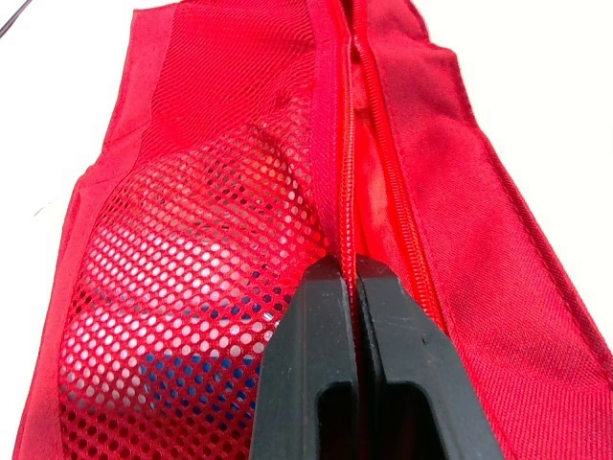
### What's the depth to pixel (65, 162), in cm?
The camera is 20.7 centimeters from pixel (65, 162).

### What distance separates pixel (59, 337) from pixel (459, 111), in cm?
About 14.9 centimeters apart.

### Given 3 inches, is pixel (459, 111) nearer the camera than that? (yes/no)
No

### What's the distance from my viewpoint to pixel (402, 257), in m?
I'd say 0.106 meters.

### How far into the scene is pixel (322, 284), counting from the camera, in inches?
Somewhere near 2.9 inches.

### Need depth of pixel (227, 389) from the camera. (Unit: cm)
9.2 centimeters.

